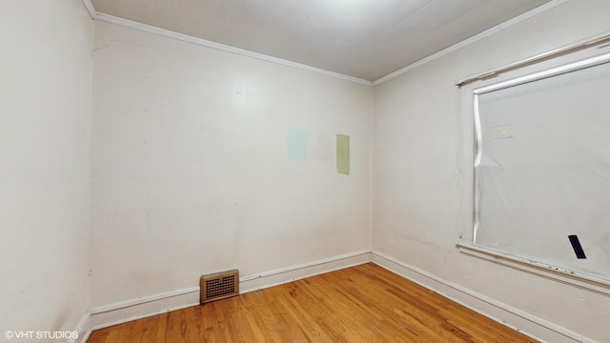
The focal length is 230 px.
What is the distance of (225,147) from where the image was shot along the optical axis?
2.36 m

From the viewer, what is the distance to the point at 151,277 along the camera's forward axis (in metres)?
2.05

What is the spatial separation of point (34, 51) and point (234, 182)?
1.56 metres

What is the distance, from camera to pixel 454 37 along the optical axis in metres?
2.17

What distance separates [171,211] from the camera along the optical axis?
2.12m

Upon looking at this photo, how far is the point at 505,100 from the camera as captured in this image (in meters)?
1.98

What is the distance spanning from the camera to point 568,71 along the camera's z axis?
166 cm

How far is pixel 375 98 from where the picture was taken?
130 inches

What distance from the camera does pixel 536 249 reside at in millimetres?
1812

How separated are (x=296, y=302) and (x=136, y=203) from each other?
170 cm

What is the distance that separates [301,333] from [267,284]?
822 millimetres

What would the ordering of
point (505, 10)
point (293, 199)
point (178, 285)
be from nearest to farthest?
point (505, 10) < point (178, 285) < point (293, 199)

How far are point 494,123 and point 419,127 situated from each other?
0.72 metres

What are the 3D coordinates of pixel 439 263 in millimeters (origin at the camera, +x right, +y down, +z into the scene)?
(1413, 964, 2453)

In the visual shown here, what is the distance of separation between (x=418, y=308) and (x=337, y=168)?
1699mm

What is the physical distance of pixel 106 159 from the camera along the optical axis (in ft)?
6.22

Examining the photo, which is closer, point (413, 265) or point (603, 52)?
point (603, 52)

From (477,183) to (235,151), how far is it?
7.68 ft

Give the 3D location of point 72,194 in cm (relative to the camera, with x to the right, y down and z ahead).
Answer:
(-155, 16, 157)

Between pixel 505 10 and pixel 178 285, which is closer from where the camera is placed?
pixel 505 10

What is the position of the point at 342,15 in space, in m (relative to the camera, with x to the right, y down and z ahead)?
(0.30, -1.24, 1.86)

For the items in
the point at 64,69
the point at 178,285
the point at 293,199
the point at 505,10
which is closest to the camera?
the point at 64,69

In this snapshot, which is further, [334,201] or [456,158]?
[334,201]
